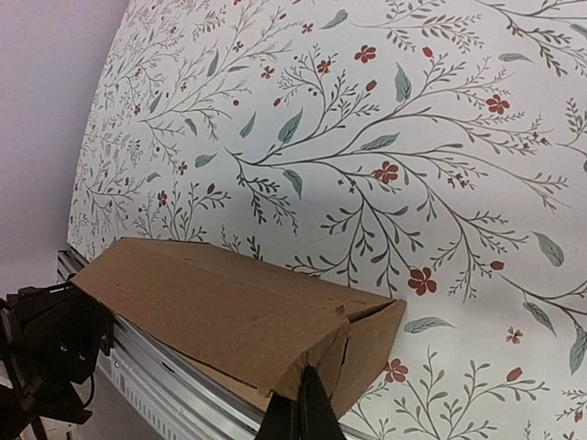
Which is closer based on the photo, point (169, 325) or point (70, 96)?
point (169, 325)

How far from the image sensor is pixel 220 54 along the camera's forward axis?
302mm

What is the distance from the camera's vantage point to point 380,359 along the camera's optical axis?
0.548 feet

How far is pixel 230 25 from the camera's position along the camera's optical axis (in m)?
0.30

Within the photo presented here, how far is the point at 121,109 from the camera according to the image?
0.42 meters

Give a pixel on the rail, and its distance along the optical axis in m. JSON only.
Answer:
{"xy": [175, 371], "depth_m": 0.301}

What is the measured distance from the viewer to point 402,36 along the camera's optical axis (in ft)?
0.65

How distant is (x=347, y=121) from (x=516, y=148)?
0.12 meters

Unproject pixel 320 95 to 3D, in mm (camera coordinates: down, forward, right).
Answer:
(-95, 231, 20)

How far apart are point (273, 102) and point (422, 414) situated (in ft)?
0.88

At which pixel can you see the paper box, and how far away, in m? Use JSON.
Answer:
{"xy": [221, 307], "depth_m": 0.120}

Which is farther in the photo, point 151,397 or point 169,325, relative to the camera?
point 151,397

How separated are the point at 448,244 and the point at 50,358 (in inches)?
10.38

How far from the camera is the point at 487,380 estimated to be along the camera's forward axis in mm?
150

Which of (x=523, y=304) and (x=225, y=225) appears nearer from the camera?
(x=523, y=304)

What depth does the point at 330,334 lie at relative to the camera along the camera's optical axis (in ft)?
0.33

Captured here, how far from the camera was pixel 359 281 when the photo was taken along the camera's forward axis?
0.667 feet

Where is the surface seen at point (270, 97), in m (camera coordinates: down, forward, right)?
(-0.105, 0.258, -0.021)

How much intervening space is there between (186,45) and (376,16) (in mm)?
250
